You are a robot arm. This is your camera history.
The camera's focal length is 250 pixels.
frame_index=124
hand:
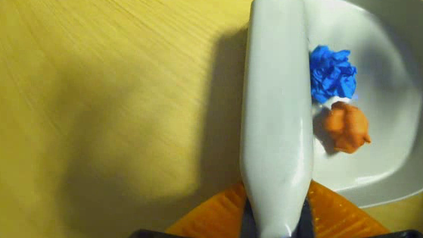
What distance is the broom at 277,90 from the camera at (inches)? 4.7
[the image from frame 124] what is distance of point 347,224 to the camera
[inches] 3.5
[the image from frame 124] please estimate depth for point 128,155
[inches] 7.6
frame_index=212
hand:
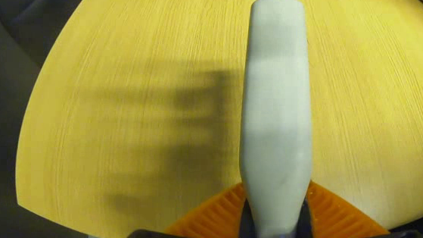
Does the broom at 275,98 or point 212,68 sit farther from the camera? point 212,68
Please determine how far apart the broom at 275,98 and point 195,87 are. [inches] 7.3
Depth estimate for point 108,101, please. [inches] 11.4
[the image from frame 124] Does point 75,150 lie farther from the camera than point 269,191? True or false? true
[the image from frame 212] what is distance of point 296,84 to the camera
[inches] 4.5
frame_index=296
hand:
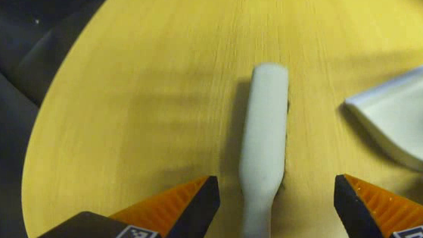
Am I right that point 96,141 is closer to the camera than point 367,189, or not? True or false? false
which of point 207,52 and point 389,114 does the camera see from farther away point 207,52
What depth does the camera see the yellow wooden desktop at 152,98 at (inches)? 11.9
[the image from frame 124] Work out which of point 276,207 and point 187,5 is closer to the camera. point 276,207
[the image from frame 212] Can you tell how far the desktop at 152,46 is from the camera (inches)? 12.6
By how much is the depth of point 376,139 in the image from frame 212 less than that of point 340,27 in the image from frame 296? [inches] 1.9
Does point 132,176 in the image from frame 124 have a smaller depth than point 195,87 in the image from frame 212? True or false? true
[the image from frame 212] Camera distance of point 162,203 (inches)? 9.4
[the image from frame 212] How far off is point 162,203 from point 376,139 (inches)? 9.9
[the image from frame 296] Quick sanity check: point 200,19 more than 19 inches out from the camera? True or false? false
